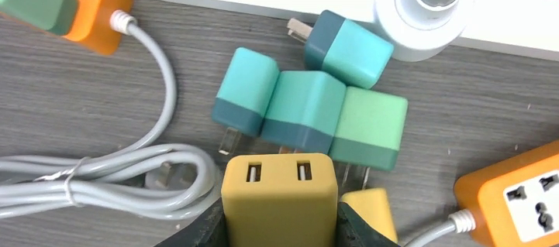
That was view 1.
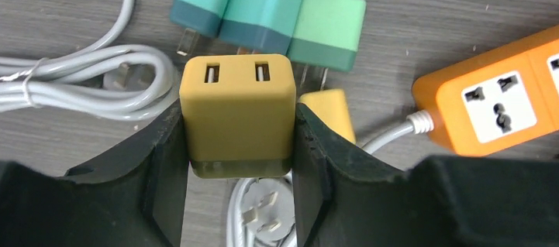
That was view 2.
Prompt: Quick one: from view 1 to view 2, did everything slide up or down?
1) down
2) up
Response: 2)

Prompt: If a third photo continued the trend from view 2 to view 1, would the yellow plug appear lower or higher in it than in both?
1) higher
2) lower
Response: 2)

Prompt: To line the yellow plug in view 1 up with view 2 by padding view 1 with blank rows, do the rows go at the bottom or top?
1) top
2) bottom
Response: 2)

